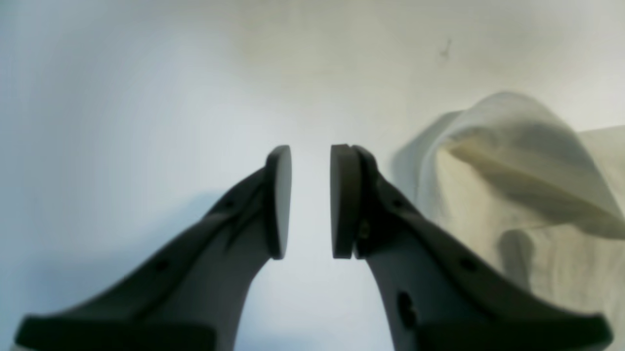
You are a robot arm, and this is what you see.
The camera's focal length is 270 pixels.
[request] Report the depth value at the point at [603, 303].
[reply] 14.4 cm
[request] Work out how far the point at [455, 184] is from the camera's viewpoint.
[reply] 16.5 cm
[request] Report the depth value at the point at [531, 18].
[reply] 16.6 cm
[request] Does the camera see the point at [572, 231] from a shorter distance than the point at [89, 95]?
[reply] yes
